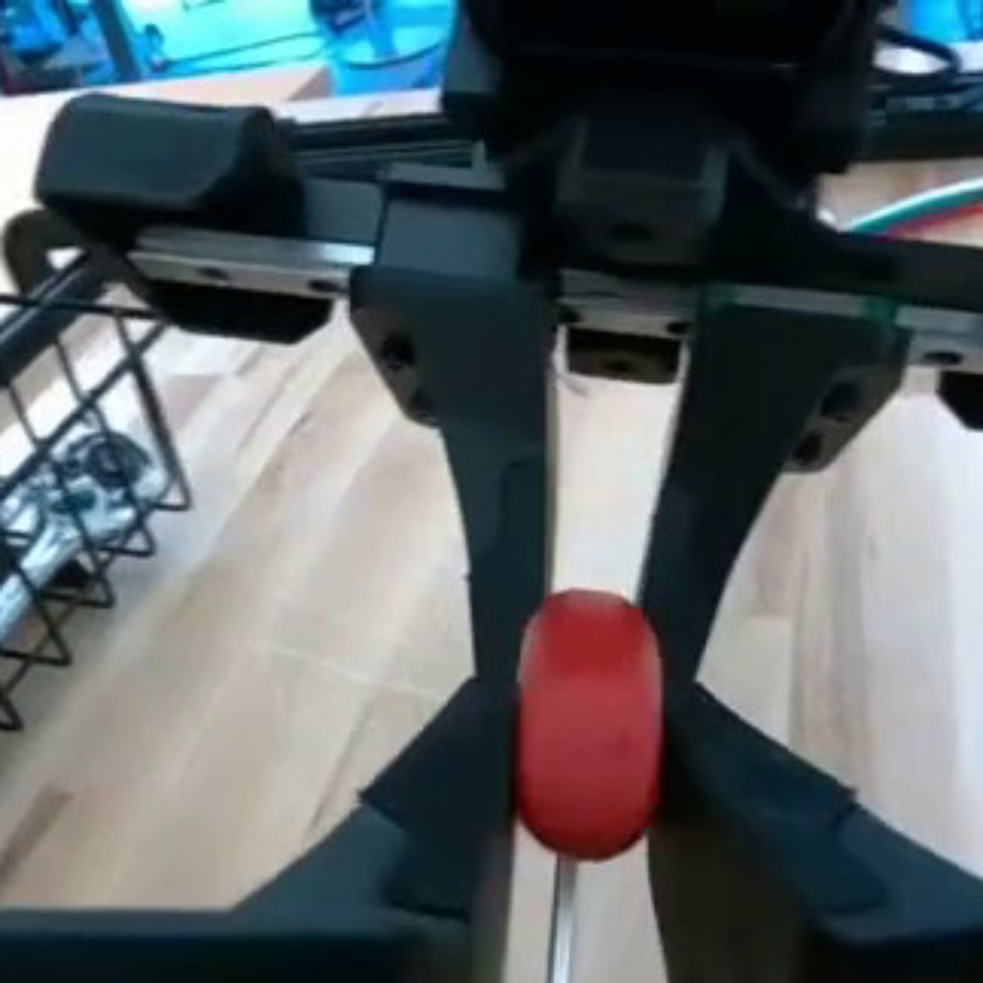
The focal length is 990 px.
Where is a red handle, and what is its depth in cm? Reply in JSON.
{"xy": [588, 664], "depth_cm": 9.3}
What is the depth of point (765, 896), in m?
0.065
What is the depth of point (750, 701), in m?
0.287
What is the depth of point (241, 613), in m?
0.355
